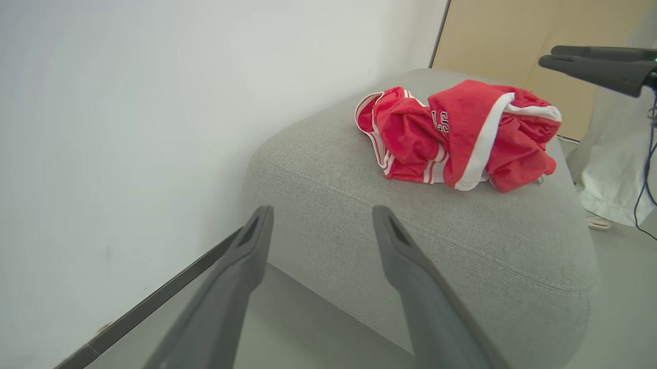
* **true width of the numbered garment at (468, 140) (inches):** 5.1
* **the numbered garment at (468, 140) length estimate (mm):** 279
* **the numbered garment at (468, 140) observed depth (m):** 0.286
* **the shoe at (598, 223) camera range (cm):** 87.0
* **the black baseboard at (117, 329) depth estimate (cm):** 50.5
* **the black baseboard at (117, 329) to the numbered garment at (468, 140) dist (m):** 0.740
